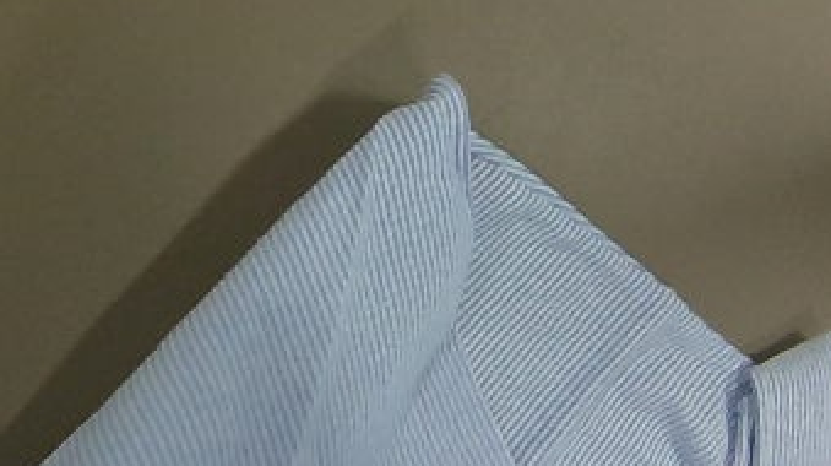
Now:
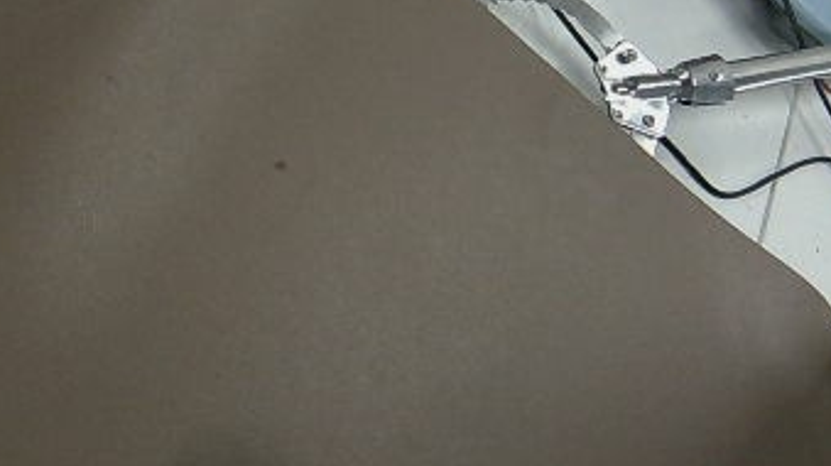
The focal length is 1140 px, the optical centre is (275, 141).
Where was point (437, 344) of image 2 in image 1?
out of view
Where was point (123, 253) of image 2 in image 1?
out of view
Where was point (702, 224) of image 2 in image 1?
out of view
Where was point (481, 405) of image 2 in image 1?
[618, 34]
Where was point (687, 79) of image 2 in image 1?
out of view
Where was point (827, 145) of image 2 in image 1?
out of view
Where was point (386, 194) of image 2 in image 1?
out of view
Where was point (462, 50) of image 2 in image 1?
out of view
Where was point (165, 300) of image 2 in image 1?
out of view
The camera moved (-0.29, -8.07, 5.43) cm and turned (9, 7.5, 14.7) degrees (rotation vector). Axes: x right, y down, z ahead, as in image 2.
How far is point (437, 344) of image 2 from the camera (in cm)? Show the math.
Same point in image 1: out of view, so can't triangulate
Estimated depth: about 36.4 cm
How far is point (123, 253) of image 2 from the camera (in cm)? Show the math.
Same point in image 1: out of view, so can't triangulate
Estimated depth: about 32.0 cm
